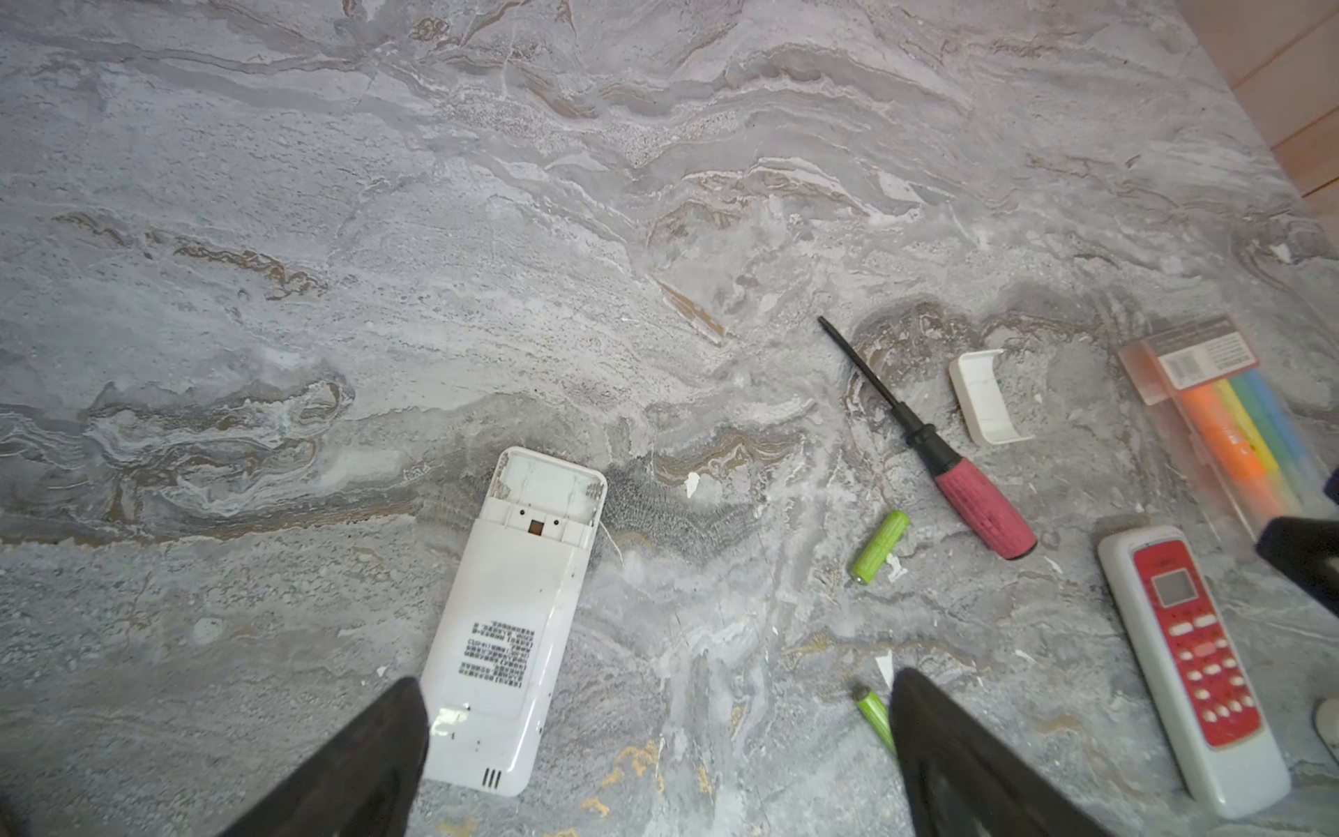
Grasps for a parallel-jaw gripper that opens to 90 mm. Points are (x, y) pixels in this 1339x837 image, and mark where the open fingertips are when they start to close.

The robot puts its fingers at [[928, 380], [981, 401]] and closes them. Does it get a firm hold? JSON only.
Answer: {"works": true}

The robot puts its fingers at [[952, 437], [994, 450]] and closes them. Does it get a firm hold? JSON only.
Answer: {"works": true}

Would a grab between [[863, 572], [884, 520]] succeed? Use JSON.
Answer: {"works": false, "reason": "too_narrow"}

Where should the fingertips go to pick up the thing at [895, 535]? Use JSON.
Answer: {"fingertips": [[852, 524], [896, 569]]}

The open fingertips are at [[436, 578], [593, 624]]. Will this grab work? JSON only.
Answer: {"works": true}

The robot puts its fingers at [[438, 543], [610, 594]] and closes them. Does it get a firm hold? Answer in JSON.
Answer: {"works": true}

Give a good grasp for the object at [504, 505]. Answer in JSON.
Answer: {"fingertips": [[432, 579], [595, 626]]}

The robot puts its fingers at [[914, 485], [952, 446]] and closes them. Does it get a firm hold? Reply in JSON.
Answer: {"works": true}

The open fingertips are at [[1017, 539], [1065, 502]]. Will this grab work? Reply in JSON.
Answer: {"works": false, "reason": "misses"}

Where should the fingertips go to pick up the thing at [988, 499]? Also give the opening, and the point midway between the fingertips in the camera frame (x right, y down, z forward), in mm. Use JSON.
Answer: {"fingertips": [[902, 463], [942, 430]], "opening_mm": 36, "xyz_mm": [155, 8, 271]}

